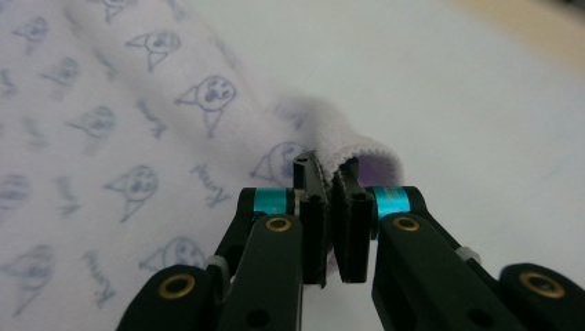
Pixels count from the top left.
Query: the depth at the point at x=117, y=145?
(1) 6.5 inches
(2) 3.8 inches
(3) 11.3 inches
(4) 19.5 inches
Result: 1
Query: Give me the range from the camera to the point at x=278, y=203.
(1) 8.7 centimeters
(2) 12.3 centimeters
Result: 1
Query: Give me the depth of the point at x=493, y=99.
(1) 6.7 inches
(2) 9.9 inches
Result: 1
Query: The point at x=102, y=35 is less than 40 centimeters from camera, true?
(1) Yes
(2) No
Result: 1
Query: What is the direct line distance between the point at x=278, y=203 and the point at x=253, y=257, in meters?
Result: 0.027 meters
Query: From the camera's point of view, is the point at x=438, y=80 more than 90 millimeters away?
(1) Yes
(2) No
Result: 1
